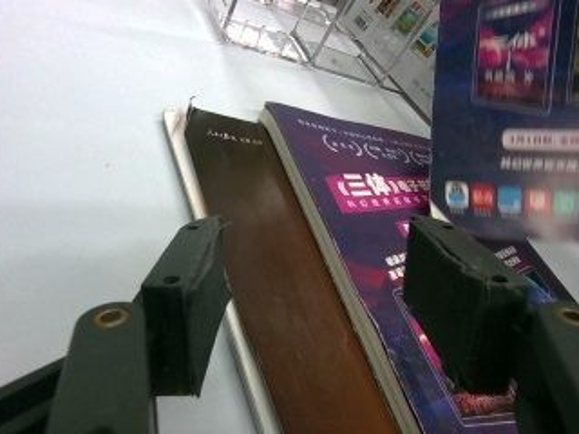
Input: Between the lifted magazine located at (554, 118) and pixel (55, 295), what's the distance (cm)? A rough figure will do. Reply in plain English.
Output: That's roughly 24 cm.
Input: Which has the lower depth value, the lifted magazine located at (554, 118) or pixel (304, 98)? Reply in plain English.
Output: The lifted magazine located at (554, 118) sits closer.
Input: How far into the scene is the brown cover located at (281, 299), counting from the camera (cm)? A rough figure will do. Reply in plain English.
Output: Around 15 cm.
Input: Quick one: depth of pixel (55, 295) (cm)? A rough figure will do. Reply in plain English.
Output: Approximately 12 cm.
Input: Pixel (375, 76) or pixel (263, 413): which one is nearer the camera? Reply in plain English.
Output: I'd say pixel (263, 413).
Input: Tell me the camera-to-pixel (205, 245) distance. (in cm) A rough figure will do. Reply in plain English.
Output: The depth is 9 cm.
